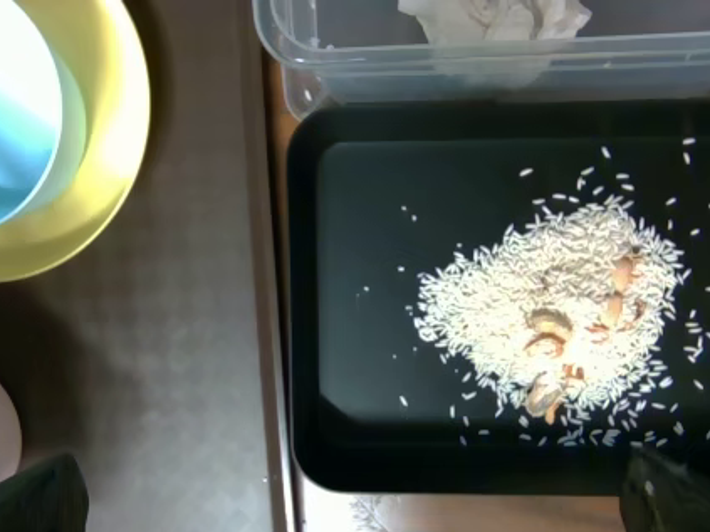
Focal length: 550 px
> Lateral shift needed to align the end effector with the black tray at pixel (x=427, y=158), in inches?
Right by 1.7 in
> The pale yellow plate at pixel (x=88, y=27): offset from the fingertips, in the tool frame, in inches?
Left by 5.3 in, up by 3.3 in, forward by 9.6 in
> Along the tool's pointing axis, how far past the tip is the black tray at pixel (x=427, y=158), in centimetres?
22.2 cm
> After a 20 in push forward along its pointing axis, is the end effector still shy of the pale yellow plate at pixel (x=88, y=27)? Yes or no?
No
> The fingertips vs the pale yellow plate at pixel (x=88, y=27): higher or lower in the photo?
Lower
